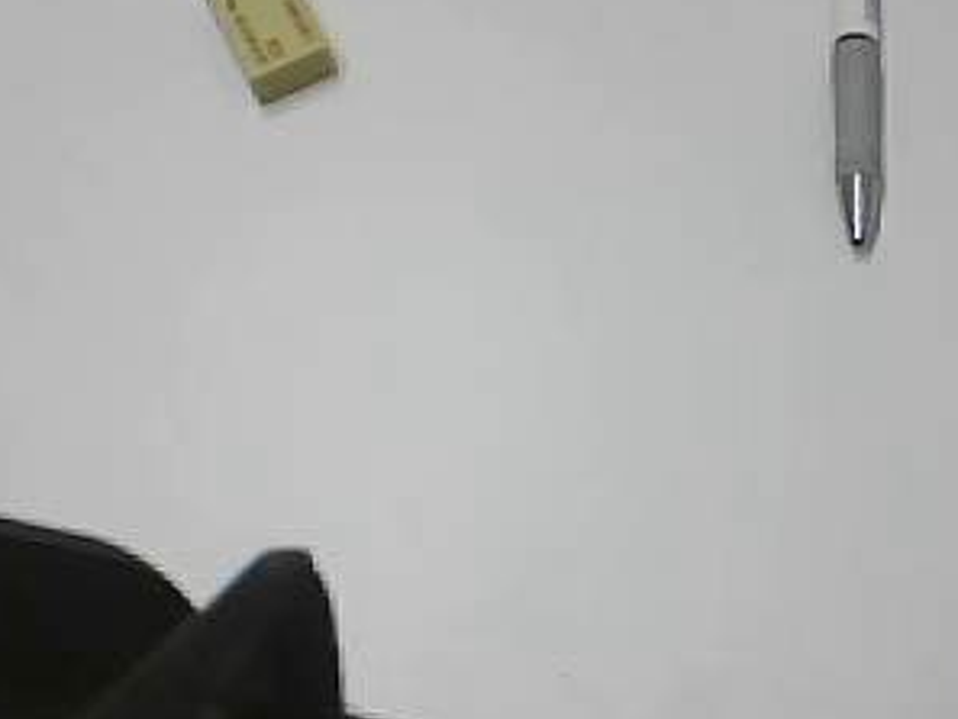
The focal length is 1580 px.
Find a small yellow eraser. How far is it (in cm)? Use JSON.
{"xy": [275, 37], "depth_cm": 38.5}
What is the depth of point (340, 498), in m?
0.348
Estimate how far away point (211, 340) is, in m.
0.364
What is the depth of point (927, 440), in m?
0.350
